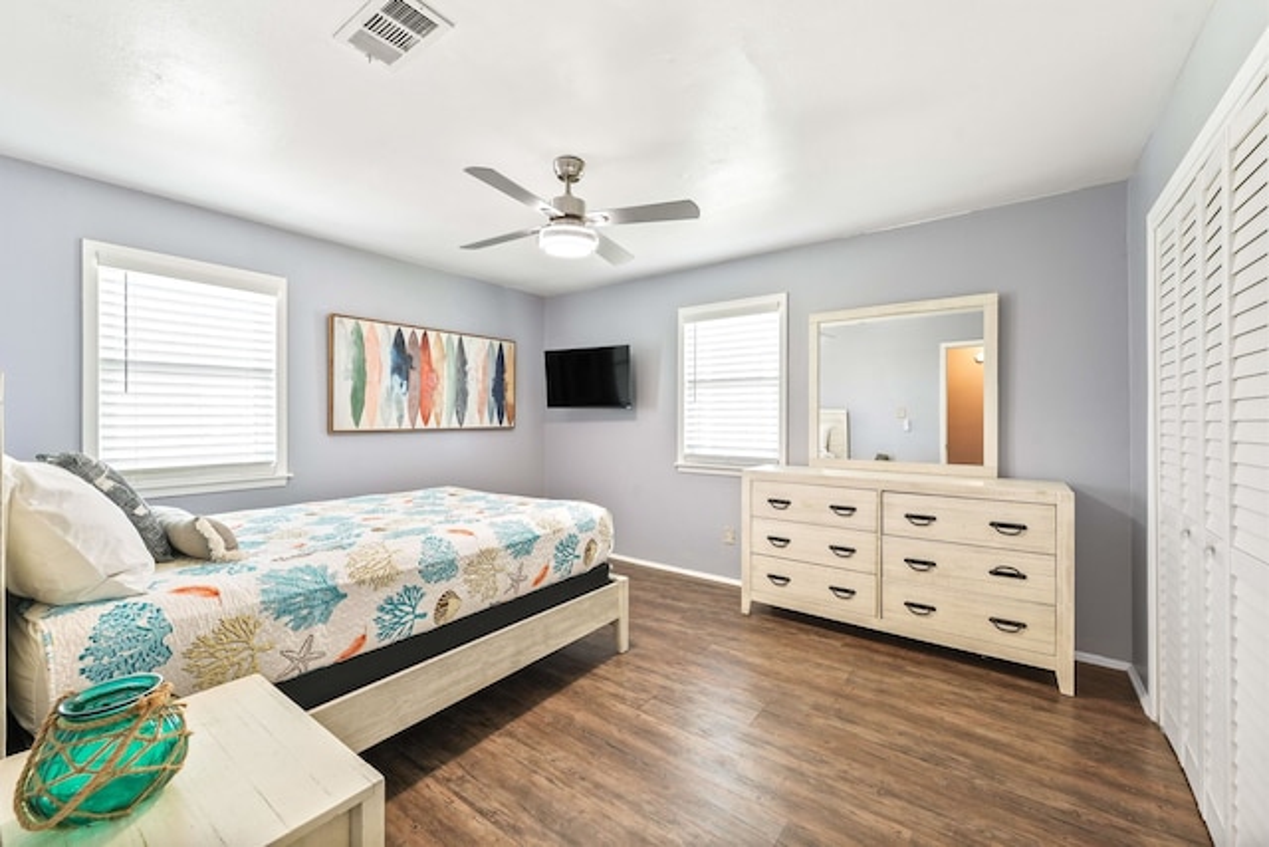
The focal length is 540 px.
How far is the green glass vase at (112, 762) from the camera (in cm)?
90.1
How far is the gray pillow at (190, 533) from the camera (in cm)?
180.8
